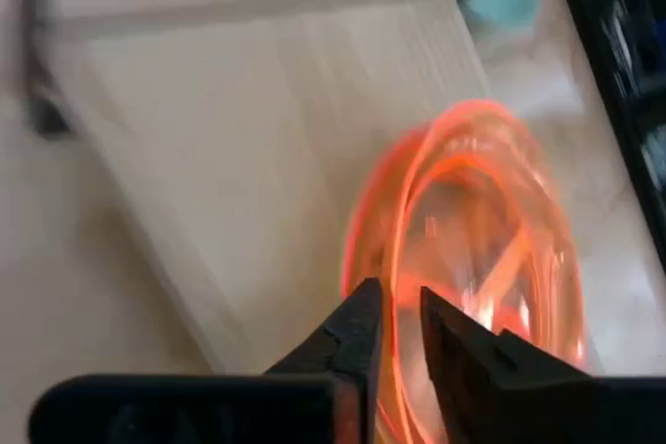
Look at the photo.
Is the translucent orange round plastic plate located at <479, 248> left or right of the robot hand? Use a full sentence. Relative to the gripper, the translucent orange round plastic plate located at <479, 248> is on the right.
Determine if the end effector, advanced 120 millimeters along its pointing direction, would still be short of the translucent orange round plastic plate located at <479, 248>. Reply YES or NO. NO
